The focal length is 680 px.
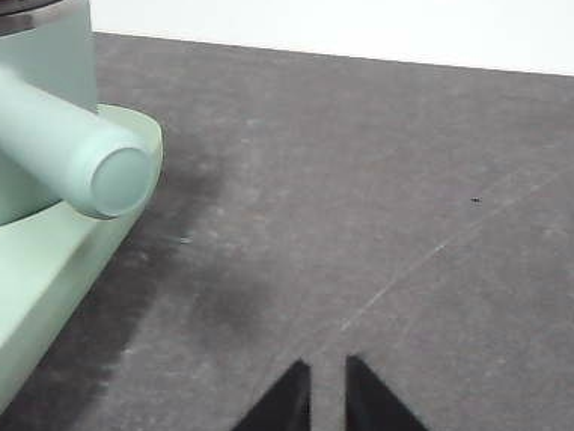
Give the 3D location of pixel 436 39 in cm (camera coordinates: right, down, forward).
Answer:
(15.4, -18.1, 69.4)

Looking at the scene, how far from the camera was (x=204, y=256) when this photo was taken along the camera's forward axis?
384 millimetres

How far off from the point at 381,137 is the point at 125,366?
30.1cm

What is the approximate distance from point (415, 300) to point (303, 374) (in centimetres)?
25.1

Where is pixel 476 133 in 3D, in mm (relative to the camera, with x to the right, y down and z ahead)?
(156, -68, 550)

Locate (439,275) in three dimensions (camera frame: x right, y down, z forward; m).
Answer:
(0.085, 0.033, 0.376)

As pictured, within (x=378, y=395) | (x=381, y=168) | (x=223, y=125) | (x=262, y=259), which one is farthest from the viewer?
(x=223, y=125)

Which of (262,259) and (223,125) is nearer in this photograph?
(262,259)

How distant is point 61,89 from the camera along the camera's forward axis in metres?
0.30

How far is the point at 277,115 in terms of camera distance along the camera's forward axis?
56.7 cm

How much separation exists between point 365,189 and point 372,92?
7.53 inches

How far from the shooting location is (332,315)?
0.34 meters

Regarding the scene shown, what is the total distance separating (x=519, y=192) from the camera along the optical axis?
46.4 cm

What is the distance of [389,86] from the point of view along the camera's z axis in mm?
639

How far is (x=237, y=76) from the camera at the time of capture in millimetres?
645

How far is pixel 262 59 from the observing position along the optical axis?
69.4 cm

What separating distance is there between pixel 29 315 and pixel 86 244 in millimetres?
50

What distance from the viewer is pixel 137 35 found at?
74.1cm

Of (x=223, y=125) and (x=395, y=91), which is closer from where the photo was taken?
(x=223, y=125)

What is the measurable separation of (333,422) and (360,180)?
223mm

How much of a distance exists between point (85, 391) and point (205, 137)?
266 mm

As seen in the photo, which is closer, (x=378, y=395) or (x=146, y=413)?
(x=378, y=395)

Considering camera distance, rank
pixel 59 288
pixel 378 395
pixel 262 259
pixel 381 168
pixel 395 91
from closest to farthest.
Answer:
pixel 378 395
pixel 59 288
pixel 262 259
pixel 381 168
pixel 395 91
